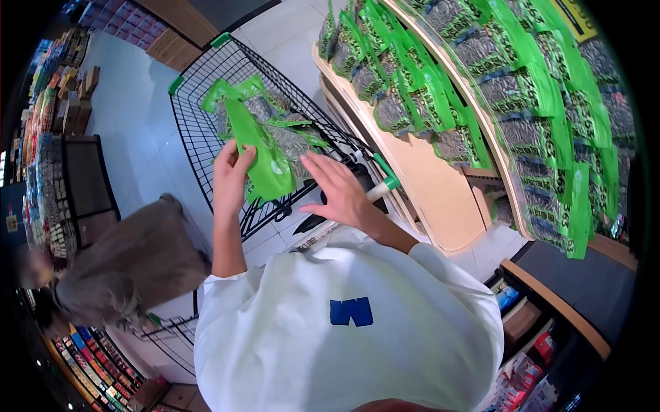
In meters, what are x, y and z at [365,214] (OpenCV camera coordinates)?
(0.075, 0.017, 0.349)

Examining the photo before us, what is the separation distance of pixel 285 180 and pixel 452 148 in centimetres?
55.2

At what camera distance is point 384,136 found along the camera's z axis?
675 millimetres

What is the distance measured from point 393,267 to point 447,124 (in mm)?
413

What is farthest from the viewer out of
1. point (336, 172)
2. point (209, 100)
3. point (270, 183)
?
point (209, 100)

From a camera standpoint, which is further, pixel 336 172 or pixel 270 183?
pixel 336 172

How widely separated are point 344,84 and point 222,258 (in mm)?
660

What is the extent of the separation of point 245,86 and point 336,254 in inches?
33.31

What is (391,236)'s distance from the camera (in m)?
0.36

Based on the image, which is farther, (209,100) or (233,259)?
(209,100)

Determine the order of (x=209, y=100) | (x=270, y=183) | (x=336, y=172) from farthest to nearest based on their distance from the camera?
1. (x=209, y=100)
2. (x=336, y=172)
3. (x=270, y=183)

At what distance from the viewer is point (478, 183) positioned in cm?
64.3

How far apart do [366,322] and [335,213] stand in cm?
18.3

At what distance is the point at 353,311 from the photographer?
0.24 metres

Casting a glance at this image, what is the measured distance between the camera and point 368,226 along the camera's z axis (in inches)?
13.82

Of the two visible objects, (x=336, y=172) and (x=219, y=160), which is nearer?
(x=219, y=160)

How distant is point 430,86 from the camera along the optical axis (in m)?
0.45

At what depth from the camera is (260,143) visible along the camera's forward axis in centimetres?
30.7

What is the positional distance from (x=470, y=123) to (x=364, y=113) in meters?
0.36

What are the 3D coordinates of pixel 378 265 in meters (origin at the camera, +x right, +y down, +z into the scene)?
(0.089, 0.095, 0.309)

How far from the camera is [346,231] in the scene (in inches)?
20.07

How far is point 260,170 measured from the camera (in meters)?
0.31

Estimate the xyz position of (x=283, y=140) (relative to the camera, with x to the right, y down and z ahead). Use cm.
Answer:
(-6.7, -11.4, 36.5)
